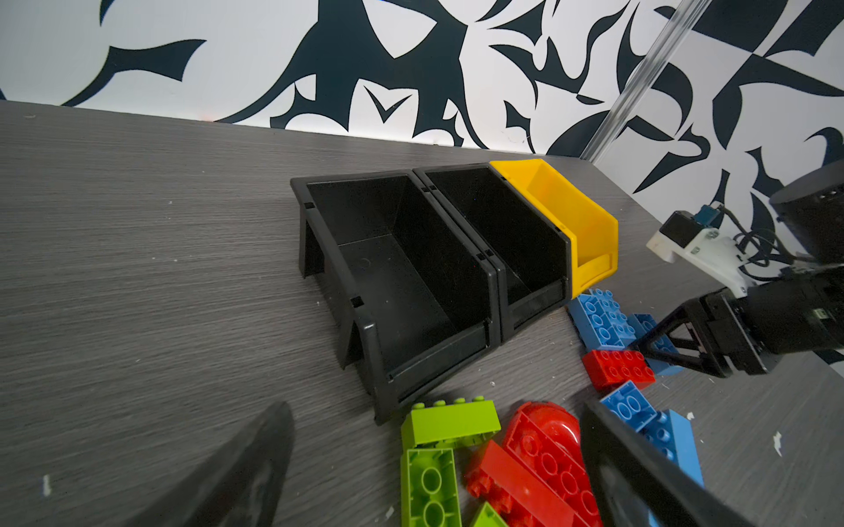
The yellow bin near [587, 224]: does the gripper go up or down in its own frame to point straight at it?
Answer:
Down.
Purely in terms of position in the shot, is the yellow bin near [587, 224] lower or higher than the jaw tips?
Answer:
Higher.
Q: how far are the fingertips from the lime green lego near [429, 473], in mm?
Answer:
125 mm.
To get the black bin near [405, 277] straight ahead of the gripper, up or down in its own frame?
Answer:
Down.
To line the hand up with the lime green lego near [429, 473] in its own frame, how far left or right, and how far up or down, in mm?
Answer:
Left: 1 mm; down: 116 mm.
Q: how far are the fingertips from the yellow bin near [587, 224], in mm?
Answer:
396 mm.
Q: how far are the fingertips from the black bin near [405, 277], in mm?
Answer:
225 mm.
